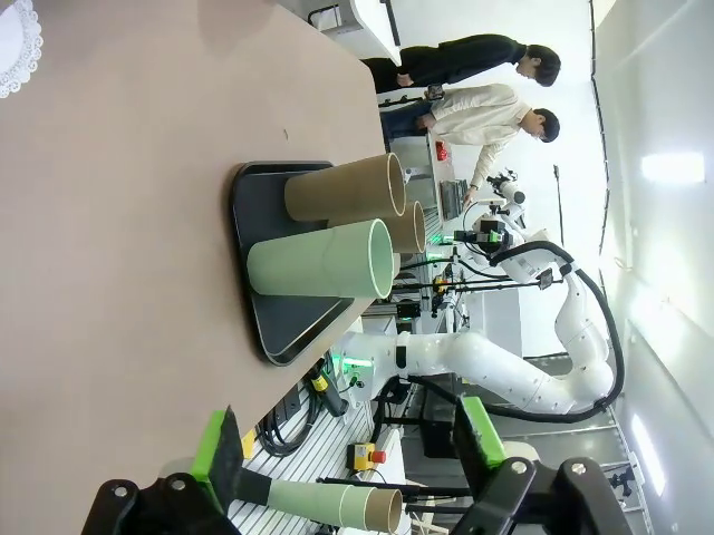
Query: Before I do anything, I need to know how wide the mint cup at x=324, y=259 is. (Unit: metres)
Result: 0.073 metres.
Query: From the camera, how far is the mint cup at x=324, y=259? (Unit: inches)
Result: 16.5 inches.
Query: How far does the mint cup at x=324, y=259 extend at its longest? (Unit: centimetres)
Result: 17.3 centimetres.
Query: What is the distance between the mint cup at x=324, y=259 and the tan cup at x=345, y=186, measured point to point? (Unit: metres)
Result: 0.138 metres.
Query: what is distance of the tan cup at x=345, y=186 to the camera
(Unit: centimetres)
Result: 51.5 centimetres.
